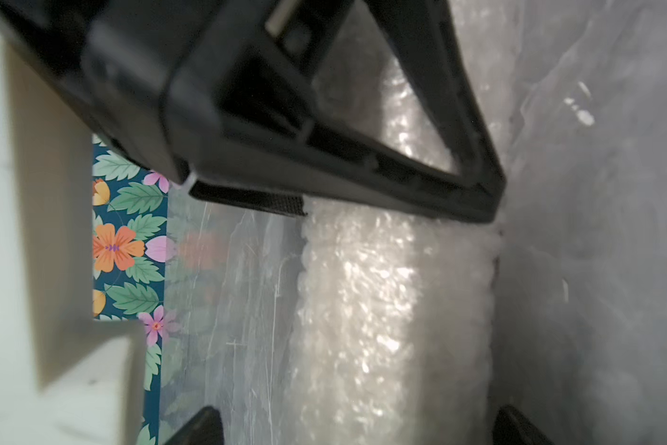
In the gripper's frame of reference, is the bubble wrap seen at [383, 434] up or down from the jaws' axis, and how much?
Answer: Down by 0.2 inches
What lateral offset do the fingertips have to make up to be aligned with the bubble wrap?
Answer: Right by 0.2 inches
distance from camera to the bubble wrap?
Answer: 3.8 inches
